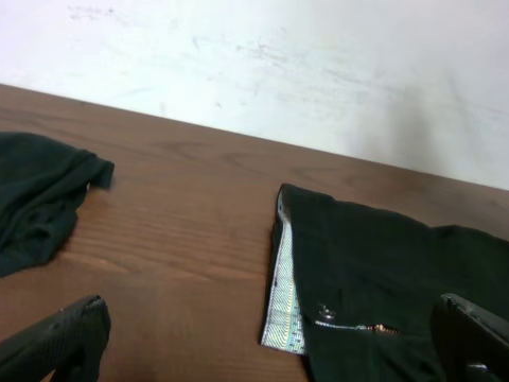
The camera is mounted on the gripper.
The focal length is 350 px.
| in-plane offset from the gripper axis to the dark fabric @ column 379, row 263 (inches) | right 4.6, down 6.6 |
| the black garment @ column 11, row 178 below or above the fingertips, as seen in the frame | above |
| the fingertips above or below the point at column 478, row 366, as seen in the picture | above |
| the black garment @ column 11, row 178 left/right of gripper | left |
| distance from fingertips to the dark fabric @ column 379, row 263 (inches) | 12.3 |
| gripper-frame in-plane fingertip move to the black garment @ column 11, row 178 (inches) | left 9.5, down 2.2 |
